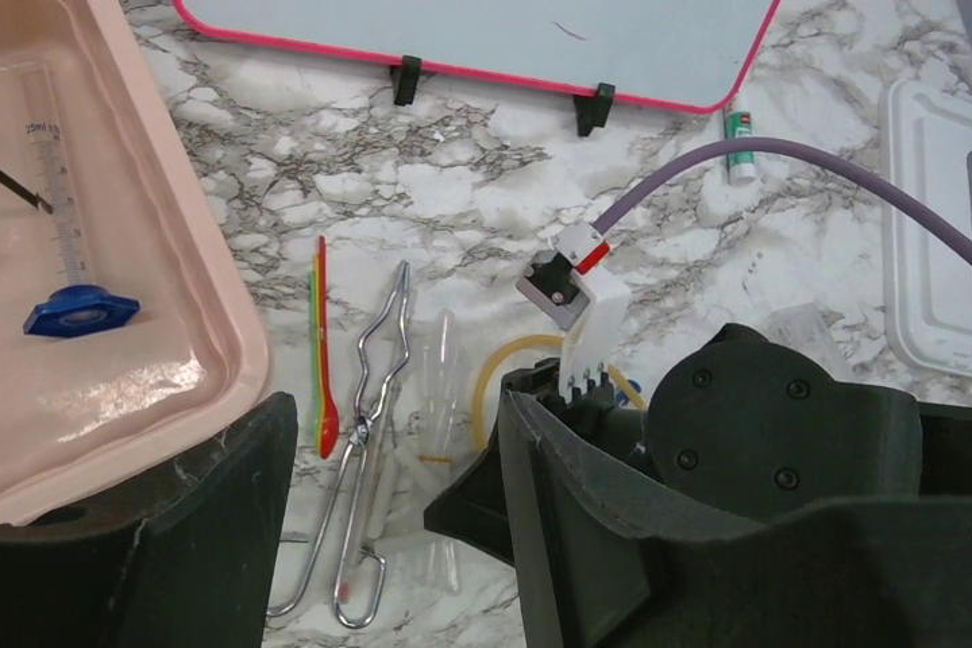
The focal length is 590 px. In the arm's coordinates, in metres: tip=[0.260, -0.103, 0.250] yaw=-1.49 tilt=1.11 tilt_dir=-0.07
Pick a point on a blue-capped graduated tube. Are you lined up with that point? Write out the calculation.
Blue-capped graduated tube: at (80, 311)
Going straight down, the gripper lands at: (312, 437)
Error right in the picture ≈ -0.128 m
Error up in the picture ≈ 0.065 m
Picture right, in the arm's axes = (cos(yaw), sin(yaw)) = (cos(-1.49), sin(-1.49)) = (0.081, -0.997)
Picture up, in the arm's axes = (-sin(yaw), cos(yaw)) = (0.997, 0.081)
Move = error right * picture right + error up * picture up = -0.128 * (0.081, -0.997) + 0.065 * (0.997, 0.081) = (0.054, 0.133) m
New position = tip + move = (0.260, -0.103) + (0.054, 0.133) = (0.314, 0.030) m
Length of the move = sqrt(0.054^2 + 0.133^2) = 0.144 m
Lined up (within 0.02 m)? 0.144 >= 0.02, so no
